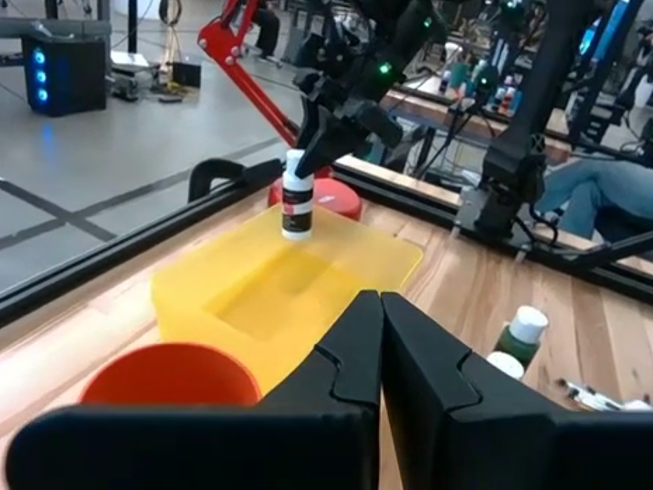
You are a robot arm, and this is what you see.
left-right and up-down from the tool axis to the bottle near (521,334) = right: 16 cm; down: 16 cm
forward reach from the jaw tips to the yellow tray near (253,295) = 36 cm
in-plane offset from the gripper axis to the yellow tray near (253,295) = left: 10 cm; down: 17 cm
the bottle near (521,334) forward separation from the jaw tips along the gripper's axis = 26 cm
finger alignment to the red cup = left: 10 cm; down: 10 cm
